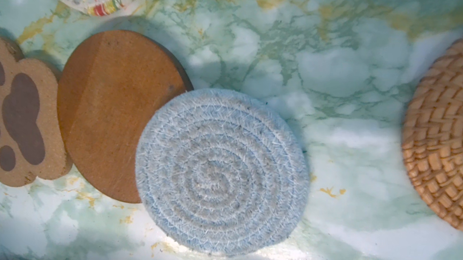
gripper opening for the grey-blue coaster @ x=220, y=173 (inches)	4
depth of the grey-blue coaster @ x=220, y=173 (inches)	6
